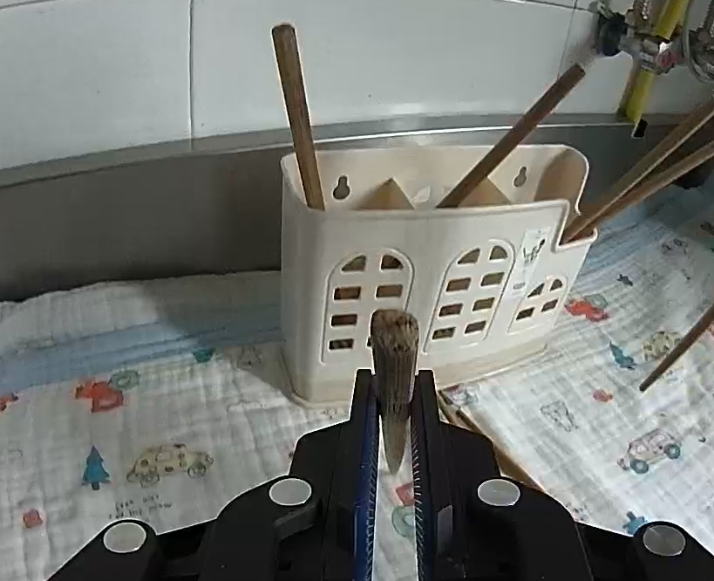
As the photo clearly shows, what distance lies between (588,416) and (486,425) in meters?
0.08

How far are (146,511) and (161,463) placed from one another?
3.2 cm

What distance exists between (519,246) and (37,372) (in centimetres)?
31.6

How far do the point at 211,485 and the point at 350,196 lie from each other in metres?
0.18

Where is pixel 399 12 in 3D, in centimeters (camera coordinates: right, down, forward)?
(2.9, -20.2, 35.5)

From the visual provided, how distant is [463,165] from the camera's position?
317 millimetres

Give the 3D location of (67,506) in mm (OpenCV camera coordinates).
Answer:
(-161, 121, 249)

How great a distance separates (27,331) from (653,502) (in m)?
0.42

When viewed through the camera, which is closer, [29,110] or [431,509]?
[431,509]

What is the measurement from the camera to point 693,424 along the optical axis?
33.5 cm

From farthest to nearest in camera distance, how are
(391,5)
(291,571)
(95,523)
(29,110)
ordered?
(391,5) > (29,110) > (95,523) > (291,571)

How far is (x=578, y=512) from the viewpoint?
0.28m

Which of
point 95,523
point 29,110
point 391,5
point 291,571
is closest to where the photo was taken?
point 291,571

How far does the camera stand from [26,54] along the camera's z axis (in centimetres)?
26.4

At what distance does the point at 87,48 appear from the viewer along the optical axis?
28.2 centimetres

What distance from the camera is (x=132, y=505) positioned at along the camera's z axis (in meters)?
0.26

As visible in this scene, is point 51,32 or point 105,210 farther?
point 105,210

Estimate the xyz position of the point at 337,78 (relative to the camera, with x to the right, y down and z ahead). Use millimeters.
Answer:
(-16, -154, 372)

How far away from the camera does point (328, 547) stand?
75mm

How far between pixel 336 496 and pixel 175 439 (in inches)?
9.65

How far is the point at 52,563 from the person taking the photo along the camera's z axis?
222 millimetres

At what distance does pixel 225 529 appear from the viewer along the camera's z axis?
0.234 ft

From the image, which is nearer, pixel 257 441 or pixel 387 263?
pixel 387 263
